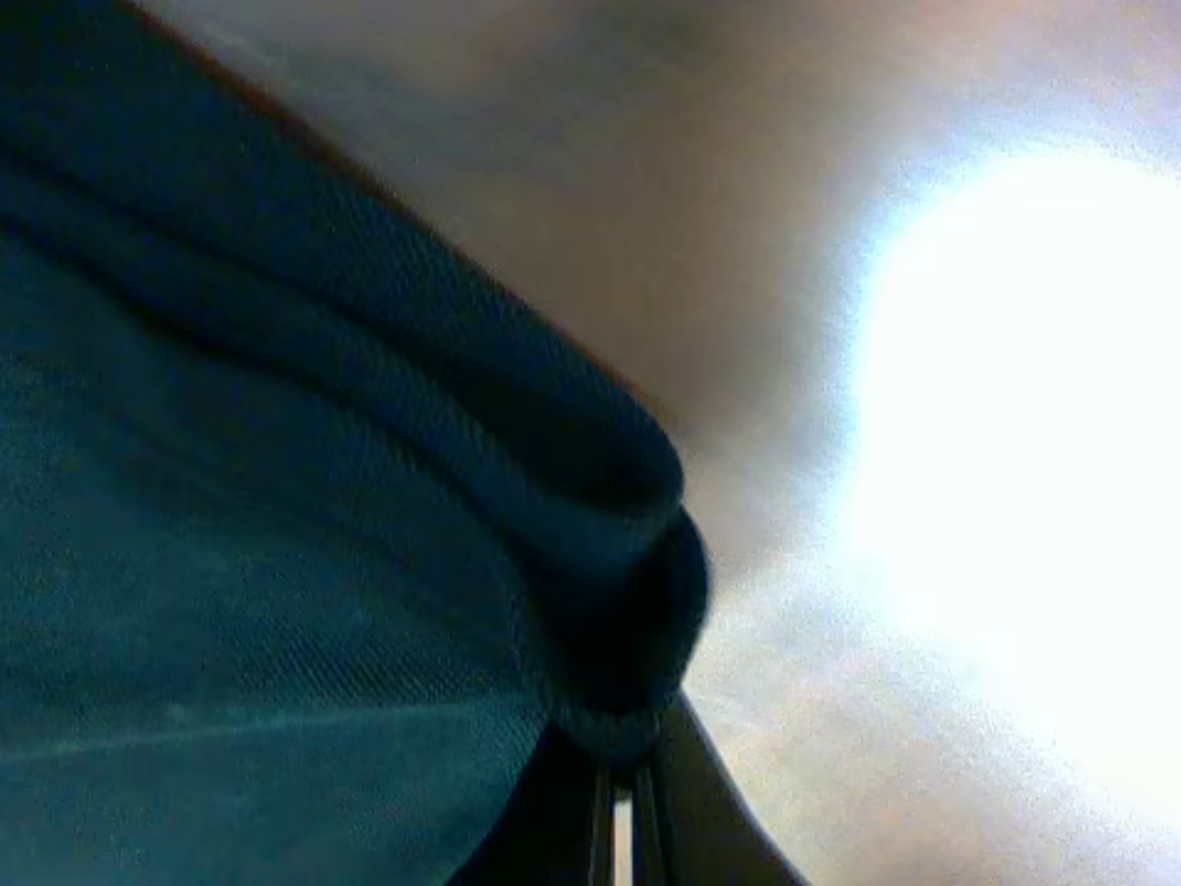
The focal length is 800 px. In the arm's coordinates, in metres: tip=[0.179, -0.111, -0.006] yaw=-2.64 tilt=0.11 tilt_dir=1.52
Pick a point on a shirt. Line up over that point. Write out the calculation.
Shirt: at (616, 591)
Where the gripper would land: (620, 676)
Gap right in the picture ≈ -0.001 m
Gap up in the picture ≈ 0.015 m
Picture right, in the arm's axes = (cos(yaw), sin(yaw)) = (cos(-2.64), sin(-2.64)) = (-0.877, -0.481)
Picture up, in the arm's axes = (-sin(yaw), cos(yaw)) = (0.481, -0.877)
Move = gap right × picture right + gap up × picture up = -0.001 × (-0.877, -0.481) + 0.015 × (0.481, -0.877) = (0.008, -0.013) m
Target = tip + move = (0.179, -0.111) + (0.008, -0.013) = (0.187, -0.124) m
Distance to move = √(0.008² + (-0.013)²) = 0.015 m
Lined up before moving (within 0.02 m)? 0.015 < 0.02, so yes
